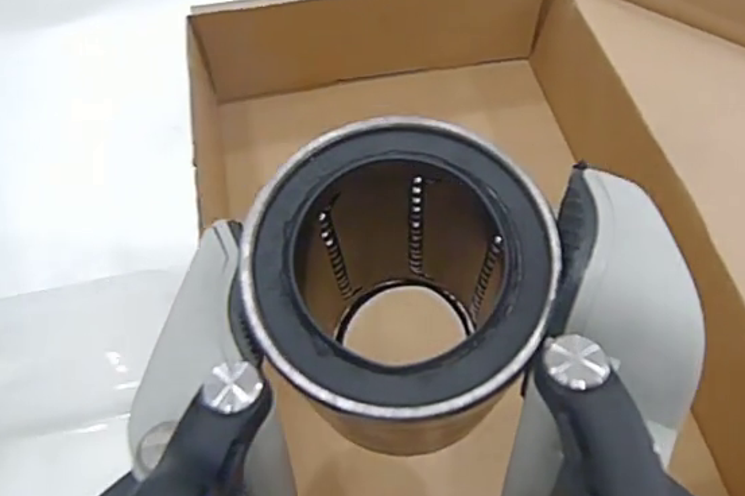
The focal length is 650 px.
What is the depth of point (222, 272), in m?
0.107
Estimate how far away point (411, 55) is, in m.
0.402
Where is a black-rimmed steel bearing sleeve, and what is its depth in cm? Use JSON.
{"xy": [402, 390], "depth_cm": 9.7}
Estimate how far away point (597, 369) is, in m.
0.089
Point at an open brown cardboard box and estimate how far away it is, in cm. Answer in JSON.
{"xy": [375, 51], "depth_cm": 39.3}
